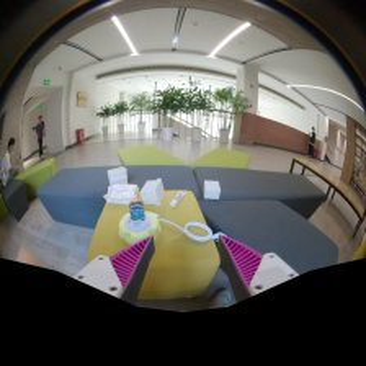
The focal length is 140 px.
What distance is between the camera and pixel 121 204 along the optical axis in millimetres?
565

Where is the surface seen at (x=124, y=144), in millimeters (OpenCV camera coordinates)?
(-1614, -1054, 3639)

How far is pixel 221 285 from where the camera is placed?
584mm

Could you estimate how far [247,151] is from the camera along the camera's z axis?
367.9cm

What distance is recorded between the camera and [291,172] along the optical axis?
7.063 feet

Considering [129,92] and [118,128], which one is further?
[129,92]

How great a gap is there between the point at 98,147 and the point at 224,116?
163.56 inches

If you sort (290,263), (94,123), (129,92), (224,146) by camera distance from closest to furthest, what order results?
(290,263), (224,146), (94,123), (129,92)

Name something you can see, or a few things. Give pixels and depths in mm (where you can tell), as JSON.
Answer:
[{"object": "white cable", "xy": [183, 227]}, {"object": "yellow table", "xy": [172, 270], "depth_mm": 339}, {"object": "white charger", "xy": [196, 224], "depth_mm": 482}, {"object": "blue bottle", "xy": [138, 214], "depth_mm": 420}]

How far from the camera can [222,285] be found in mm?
583

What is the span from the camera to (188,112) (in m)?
3.75

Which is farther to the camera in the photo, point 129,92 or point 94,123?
point 129,92

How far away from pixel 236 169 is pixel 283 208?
54.4cm

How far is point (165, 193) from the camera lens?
65.5 centimetres

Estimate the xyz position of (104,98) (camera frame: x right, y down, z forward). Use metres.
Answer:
(-3.739, -3.939, 5.050)

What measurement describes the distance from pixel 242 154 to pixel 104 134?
18.526ft

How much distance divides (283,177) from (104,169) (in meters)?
1.52

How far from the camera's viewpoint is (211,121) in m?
4.84
